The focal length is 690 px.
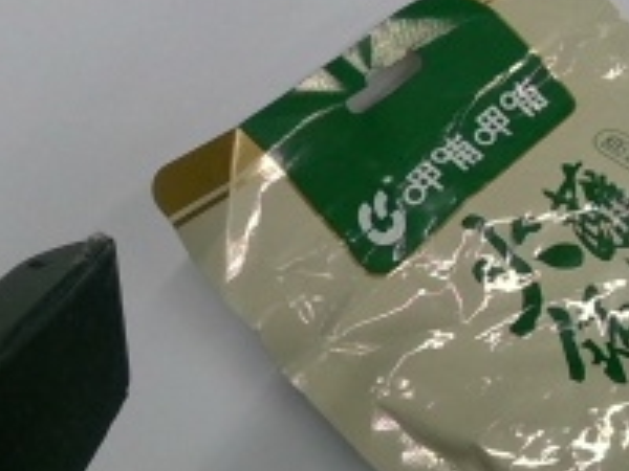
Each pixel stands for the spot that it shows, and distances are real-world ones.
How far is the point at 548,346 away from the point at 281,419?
0.06m

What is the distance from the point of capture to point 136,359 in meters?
0.16

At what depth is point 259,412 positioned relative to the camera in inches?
5.98

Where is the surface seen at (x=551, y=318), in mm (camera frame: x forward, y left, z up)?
(144, -51, -18)

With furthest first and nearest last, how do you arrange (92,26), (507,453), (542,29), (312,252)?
(92,26) → (542,29) → (312,252) → (507,453)

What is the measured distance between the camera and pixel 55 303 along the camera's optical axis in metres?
0.08

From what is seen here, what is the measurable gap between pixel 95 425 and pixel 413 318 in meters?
0.08

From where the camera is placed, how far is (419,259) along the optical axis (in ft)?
0.50

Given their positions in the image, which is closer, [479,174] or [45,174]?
[479,174]

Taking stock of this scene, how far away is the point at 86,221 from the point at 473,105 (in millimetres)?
101

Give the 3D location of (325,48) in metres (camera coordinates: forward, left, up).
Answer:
(0.188, -0.003, 0.052)

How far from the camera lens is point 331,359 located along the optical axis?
146 millimetres

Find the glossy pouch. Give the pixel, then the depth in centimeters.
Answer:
(564,368), 13.7 centimeters

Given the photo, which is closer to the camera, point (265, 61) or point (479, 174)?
point (479, 174)

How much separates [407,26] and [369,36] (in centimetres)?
1.0

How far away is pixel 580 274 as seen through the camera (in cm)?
14.7

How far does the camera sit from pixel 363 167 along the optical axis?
160 millimetres

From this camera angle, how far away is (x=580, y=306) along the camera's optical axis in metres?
0.14
